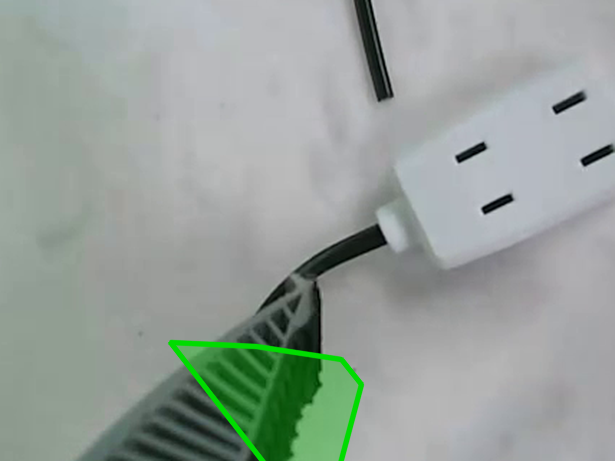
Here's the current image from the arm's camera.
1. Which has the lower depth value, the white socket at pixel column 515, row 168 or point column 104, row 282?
the white socket at pixel column 515, row 168
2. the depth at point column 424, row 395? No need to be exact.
6 inches
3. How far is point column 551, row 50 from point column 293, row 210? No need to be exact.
3 inches
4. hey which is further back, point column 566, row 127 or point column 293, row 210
point column 293, row 210
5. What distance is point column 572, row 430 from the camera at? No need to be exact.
6 inches
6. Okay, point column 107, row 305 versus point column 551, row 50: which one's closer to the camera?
point column 551, row 50
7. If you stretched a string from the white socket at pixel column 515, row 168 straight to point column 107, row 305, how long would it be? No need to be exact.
4 inches
